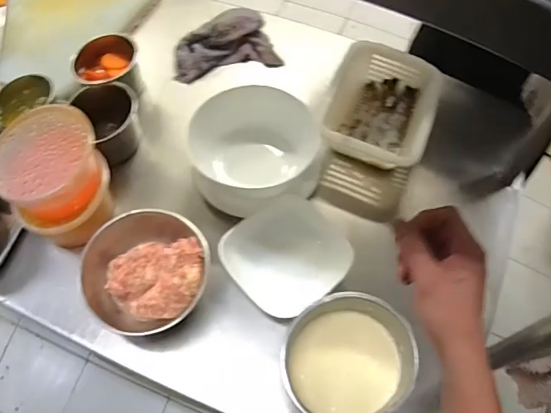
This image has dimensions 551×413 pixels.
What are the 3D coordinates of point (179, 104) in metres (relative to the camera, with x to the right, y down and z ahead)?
(-0.161, -0.179, 0.822)

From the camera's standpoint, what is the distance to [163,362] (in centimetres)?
62.2

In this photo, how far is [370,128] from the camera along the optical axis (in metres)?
0.761

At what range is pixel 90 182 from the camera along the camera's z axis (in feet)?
2.067

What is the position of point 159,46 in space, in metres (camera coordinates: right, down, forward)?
(-0.205, -0.298, 0.847)

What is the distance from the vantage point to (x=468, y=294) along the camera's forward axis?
1.280ft

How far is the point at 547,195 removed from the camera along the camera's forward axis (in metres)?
1.507

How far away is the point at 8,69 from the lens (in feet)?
2.576

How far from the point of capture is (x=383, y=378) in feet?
1.810

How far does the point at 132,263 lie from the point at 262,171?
0.235 meters

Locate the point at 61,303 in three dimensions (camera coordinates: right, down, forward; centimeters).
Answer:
(-30.5, 13.0, 64.1)

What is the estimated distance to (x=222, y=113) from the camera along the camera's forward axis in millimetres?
717

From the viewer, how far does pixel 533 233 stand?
5.073 feet

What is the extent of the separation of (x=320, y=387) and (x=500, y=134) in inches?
22.28
